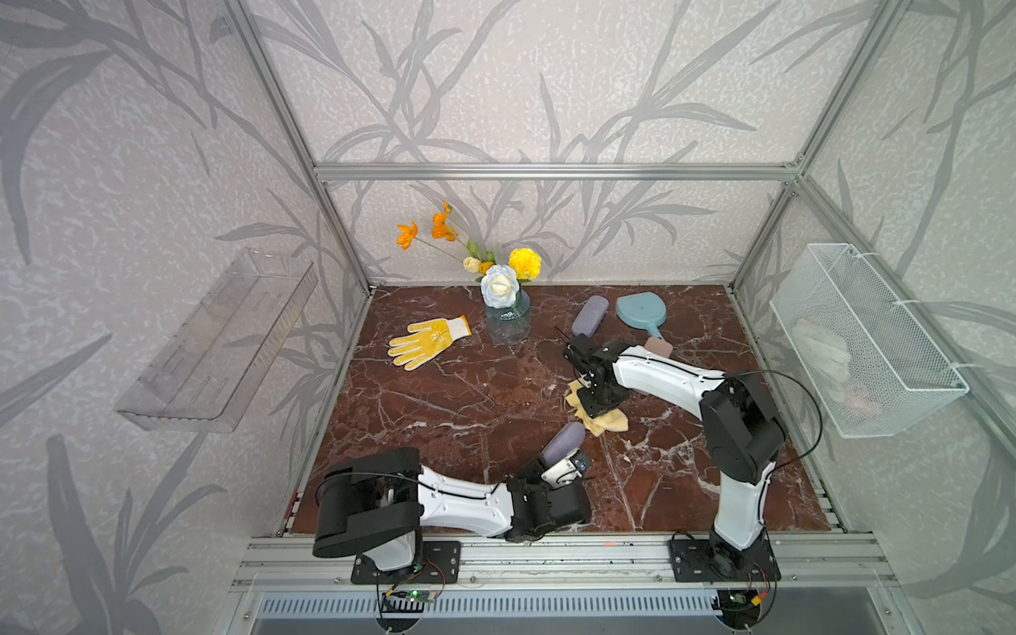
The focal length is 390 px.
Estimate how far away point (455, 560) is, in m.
0.747
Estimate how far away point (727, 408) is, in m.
0.502
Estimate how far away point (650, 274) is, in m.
1.261
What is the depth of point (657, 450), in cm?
90.0
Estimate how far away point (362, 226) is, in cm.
110.4
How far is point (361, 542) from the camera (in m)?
0.417
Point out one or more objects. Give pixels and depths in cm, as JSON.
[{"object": "yellow work glove", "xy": [425, 339], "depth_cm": 109.5}, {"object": "glass vase with flowers", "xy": [506, 299], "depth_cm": 78.0}]
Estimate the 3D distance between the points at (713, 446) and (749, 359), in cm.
63.7
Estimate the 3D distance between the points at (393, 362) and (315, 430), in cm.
24.6
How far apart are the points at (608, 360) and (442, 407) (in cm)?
49.0
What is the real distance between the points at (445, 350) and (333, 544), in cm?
67.6
